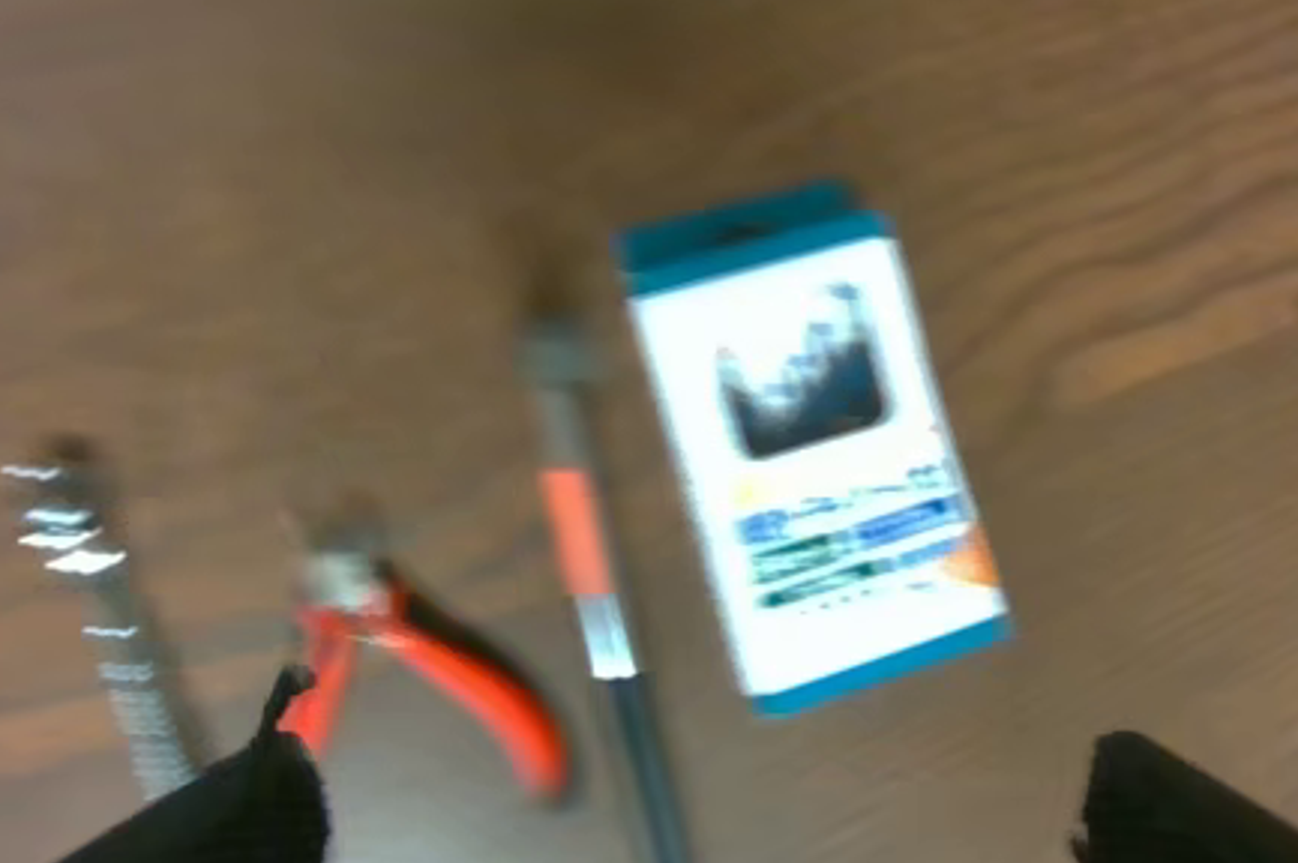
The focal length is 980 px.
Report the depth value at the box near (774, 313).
About 27.8 cm

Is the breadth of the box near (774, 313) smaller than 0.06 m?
Nope

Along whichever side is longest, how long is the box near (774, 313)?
About 14.9 cm

